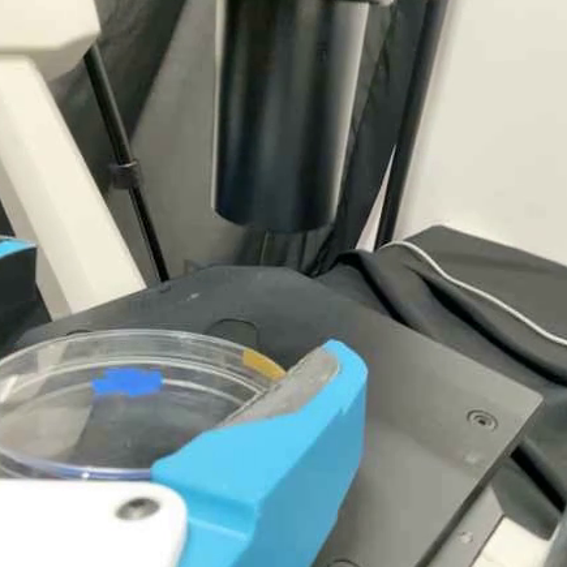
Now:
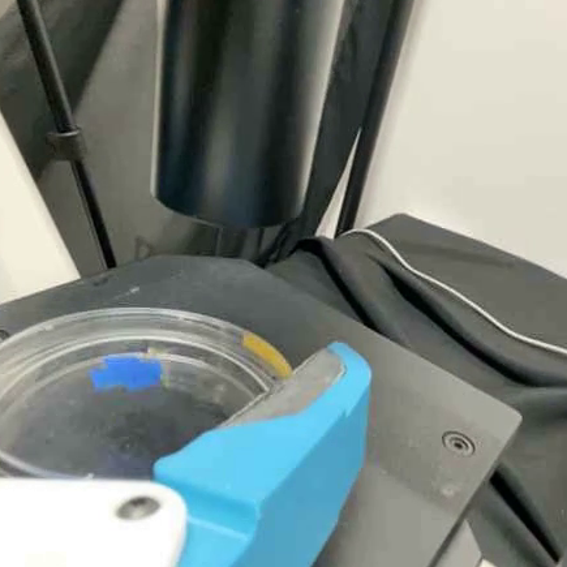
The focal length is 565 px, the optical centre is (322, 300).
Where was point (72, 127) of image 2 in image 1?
[130, 158]
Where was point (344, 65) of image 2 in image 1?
[378, 86]
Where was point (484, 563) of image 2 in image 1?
[505, 520]
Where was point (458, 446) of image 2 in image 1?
[482, 422]
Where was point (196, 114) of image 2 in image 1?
[245, 141]
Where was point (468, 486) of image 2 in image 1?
[490, 454]
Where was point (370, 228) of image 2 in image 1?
[408, 240]
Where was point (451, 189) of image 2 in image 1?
[487, 199]
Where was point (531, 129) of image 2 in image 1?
[564, 137]
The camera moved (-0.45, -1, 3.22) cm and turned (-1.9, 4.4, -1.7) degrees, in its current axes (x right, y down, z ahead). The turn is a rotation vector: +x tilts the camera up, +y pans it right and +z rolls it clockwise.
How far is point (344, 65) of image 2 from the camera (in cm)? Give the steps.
In image 1: (378, 86)
Lens distortion: small
Corrected for the turn = (378, 86) rotated by (1.9, -4.4, 1.7) degrees = (342, 67)
Shift in x = 342 - 344 = -2 px, too small to triangulate
Depth ≈ 92.7 cm
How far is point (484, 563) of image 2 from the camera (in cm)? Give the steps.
In image 1: (505, 520)
Lens distortion: small
Corrected for the turn = (505, 520) rotated by (1.9, -4.4, 1.7) degrees = (450, 499)
Shift in y = 499 - 563 = -64 px
Pixels from centre = 499 - 300 = 199 px
Depth = (focal length × move down - pixels from centre × move ahead) / shift = (565 × (-1) - 199 × 3.22) / (-64) = (-565 - 640.78) / (-64) = -1205.78 / (-64) = 18.8 cm
